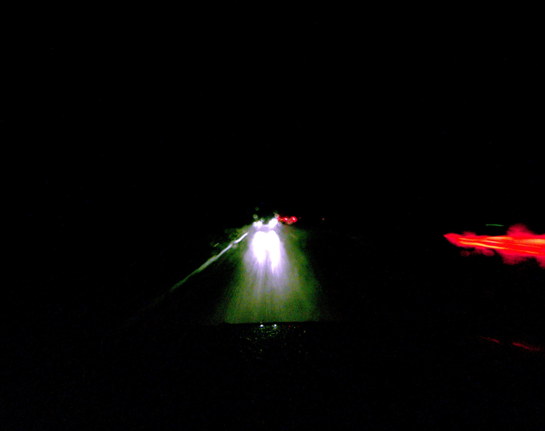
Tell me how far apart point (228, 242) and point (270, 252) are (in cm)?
390

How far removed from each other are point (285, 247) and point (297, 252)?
1.76 metres

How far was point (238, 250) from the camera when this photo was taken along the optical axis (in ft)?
34.1

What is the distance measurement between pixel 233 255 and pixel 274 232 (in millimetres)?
11936

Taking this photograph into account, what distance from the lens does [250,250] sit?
34.0 feet

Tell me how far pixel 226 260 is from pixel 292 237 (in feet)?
26.3

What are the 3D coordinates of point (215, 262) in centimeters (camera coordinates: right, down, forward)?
(-219, 179, 789)

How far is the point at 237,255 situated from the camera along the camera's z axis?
30.3 feet

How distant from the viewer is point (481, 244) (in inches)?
131

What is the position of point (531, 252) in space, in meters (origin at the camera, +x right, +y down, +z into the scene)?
(3.20, 0.46, 2.64)

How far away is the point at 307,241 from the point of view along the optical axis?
1286 cm

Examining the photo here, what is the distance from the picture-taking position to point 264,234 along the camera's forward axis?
18.9 meters

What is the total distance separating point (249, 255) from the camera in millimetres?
8945

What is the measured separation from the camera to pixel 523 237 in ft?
8.42

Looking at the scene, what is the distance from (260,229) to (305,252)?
15.7 m

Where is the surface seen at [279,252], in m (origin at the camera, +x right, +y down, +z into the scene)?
(0.32, 1.69, 9.47)

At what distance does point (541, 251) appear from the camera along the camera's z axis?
2.59 metres

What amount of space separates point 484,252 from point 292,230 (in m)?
19.2
